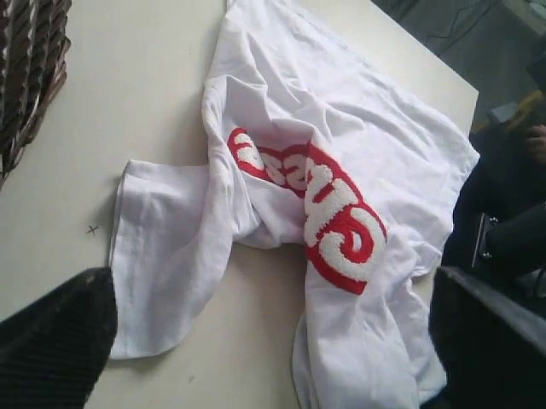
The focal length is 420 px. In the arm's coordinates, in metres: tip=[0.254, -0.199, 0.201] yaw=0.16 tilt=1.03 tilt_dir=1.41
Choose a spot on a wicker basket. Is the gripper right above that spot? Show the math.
Wicker basket: pixel (35, 44)
Going straight down, the gripper lands at: (118, 399)
Gap right in the image ~ -0.111 m
Gap up in the image ~ 0.195 m
Image right, in the arm's axes = (cos(yaw), sin(yaw)) = (cos(0.16), sin(0.16)) = (0.987, 0.159)
Image up, in the arm's axes = (-sin(yaw), cos(yaw)) = (-0.159, 0.987)
Move = gap right * image right + gap up * image up = -0.111 * (0.987, 0.159) + 0.195 * (-0.159, 0.987) = (-0.141, 0.175) m
Target = tip + move = (0.254, -0.199) + (-0.141, 0.175) = (0.113, -0.024) m
Length of the move = sqrt((-0.141)**2 + 0.175**2) = 0.225 m
Lined up (within 0.02 m)? 0.225 >= 0.02, so no
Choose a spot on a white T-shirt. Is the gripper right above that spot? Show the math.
White T-shirt: pixel (330, 161)
Going straight down, the gripper lands at: (118, 399)
Gap right in the image ~ 0.141 m
Gap up in the image ~ 0.202 m
Image right, in the arm's axes = (cos(yaw), sin(yaw)) = (cos(0.16), sin(0.16)) = (0.987, 0.159)
Image up, in the arm's axes = (-sin(yaw), cos(yaw)) = (-0.159, 0.987)
Move = gap right * image right + gap up * image up = 0.141 * (0.987, 0.159) + 0.202 * (-0.159, 0.987) = (0.107, 0.222) m
Target = tip + move = (0.254, -0.199) + (0.107, 0.222) = (0.361, 0.023) m
Length of the move = sqrt(0.107**2 + 0.222**2) = 0.246 m
Lined up (within 0.02 m)? 0.246 >= 0.02, so no
